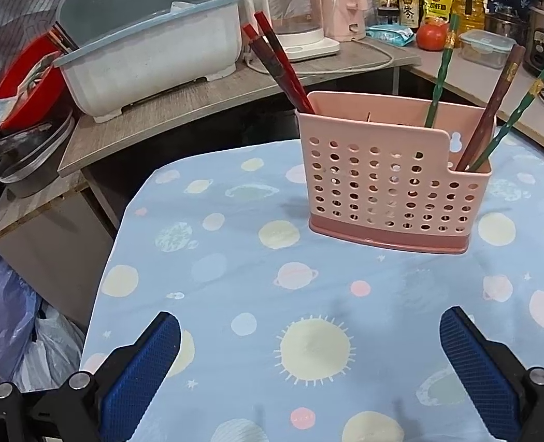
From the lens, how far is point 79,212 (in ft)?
2.04

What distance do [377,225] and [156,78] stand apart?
521 millimetres

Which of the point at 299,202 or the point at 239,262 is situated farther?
the point at 299,202

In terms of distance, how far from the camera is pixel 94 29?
61.4cm

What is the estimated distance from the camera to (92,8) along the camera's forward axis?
55.1cm

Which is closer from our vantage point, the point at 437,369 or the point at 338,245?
the point at 437,369

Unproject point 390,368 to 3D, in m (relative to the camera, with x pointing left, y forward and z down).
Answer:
(-0.096, 0.234, 0.125)

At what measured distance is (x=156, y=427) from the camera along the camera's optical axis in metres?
0.23

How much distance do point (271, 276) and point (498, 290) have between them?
0.24 metres

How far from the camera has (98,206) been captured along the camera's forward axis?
2.116 feet

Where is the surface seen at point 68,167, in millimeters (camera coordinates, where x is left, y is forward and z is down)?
(378, 497, -95)

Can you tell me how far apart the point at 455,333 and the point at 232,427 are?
0.21m

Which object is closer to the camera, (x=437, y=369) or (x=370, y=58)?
(x=437, y=369)

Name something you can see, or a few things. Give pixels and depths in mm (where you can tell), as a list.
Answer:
- planet-patterned blue tablecloth (333,296): 297 mm
- pink perforated utensil holder (392,187): 277 mm
- grey-blue dish drainer (152,42): 510 mm
- brown chopstick (490,108): 231 mm
- clear kettle (291,19)
- tomato (432,36): 675 mm

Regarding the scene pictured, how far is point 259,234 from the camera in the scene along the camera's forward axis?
373 millimetres

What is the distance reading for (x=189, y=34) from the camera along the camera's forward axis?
1.741 feet

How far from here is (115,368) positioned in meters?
0.07

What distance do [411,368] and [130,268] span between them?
1.078ft
